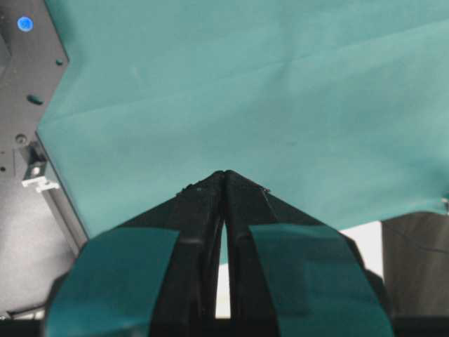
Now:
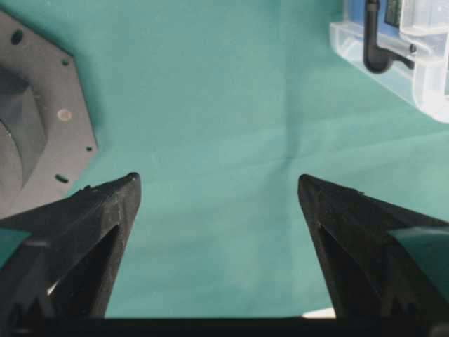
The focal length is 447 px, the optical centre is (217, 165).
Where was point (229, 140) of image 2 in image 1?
[217, 44]
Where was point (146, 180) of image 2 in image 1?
[130, 98]
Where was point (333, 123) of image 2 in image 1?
[334, 15]
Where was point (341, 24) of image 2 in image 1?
out of view
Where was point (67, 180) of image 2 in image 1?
[42, 103]
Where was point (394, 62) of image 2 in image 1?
out of view
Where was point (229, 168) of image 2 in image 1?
[221, 77]
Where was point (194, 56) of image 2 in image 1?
out of view
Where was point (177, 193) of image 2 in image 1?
[167, 111]
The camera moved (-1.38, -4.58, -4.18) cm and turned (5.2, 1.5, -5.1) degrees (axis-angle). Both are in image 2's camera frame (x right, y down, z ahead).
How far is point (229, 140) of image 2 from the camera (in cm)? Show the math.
In image 1: (217, 44)
Lens distortion: small
Corrected for the turn = (217, 44) rotated by (-5.2, -1.5, 5.1) degrees = (214, 87)
Disparity in y = 87 − 140 = -53 px
Pixels from centre = 87 − 165 = -78 px
Depth = (focal length × move down − pixels from centre × move ahead) ÷ disparity = (447 × (-4.58) − (-78) × (-4.18)) ÷ (-53) = (-2047.26 − 326.04) ÷ (-53) = -2373.3 ÷ (-53) = 44.8 cm
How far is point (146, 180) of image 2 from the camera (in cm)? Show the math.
In image 1: (130, 98)
Lens distortion: small
Corrected for the turn = (130, 98) rotated by (-5.2, -1.5, 5.1) degrees = (123, 131)
Disparity in y = 131 − 180 = -49 px
Pixels from centre = 131 − 165 = -34 px
Depth = (focal length × move down − pixels from centre × move ahead) ÷ disparity = (447 × (-4.58) − (-34) × (-4.18)) ÷ (-49) = (-2047.26 − 142.12) ÷ (-49) = -2189.38 ÷ (-49) = 44.7 cm
